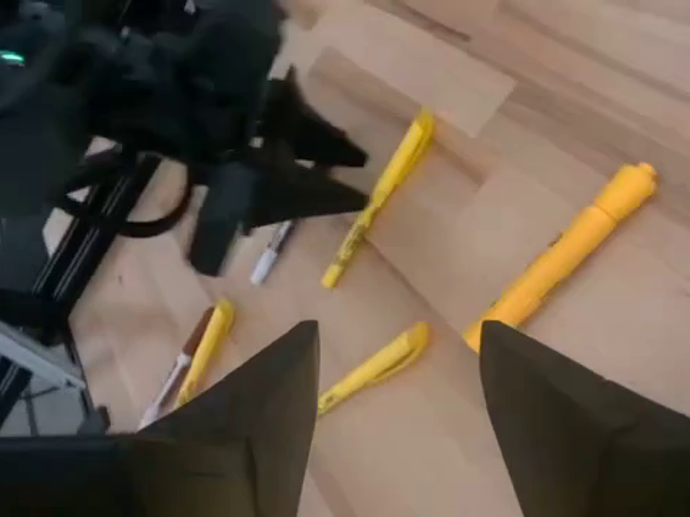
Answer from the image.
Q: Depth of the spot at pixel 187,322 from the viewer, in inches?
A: Roughly 17 inches.
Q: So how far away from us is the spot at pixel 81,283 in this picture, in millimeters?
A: Maybe 555 millimeters.
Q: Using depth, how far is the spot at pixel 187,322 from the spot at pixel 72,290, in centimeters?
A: About 23 centimeters apart.
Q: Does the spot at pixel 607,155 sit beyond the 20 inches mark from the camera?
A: no
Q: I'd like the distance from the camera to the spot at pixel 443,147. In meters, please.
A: Estimated at 0.30 meters.
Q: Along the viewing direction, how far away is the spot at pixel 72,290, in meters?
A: 0.56 meters or so.
